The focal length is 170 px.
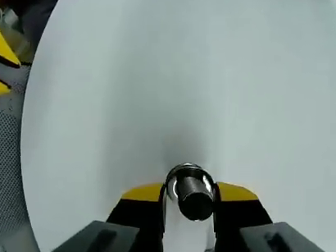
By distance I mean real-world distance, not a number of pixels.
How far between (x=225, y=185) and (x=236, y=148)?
54 mm

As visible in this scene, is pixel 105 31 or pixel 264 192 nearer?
pixel 264 192

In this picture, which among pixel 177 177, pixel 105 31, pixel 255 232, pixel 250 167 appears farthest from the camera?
pixel 105 31

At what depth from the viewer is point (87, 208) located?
148mm

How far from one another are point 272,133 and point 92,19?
248mm

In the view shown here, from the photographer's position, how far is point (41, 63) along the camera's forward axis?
0.168 meters

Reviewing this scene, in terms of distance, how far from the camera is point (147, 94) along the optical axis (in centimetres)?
15.9

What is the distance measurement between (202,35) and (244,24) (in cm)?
5.9

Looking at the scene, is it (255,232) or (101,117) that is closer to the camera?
(255,232)

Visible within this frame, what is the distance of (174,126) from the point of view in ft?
0.510

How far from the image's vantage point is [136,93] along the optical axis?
6.29 inches

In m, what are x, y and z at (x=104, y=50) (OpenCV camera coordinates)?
(-0.071, -0.080, 0.166)

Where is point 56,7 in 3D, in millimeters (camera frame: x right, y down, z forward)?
(-184, -176, 180)

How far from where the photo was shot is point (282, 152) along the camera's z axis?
0.489 ft

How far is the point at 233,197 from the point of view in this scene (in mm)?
88

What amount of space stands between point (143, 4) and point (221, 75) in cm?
13.2

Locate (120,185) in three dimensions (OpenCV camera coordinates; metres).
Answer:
(-0.045, 0.055, 0.151)

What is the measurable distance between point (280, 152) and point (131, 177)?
14.9cm

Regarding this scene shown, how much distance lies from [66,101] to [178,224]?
0.548ft

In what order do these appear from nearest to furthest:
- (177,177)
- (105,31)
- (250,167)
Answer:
(177,177)
(250,167)
(105,31)

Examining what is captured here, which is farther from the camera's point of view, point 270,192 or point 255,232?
point 270,192

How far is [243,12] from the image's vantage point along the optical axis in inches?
6.63

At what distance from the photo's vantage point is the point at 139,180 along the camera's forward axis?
15.1 centimetres
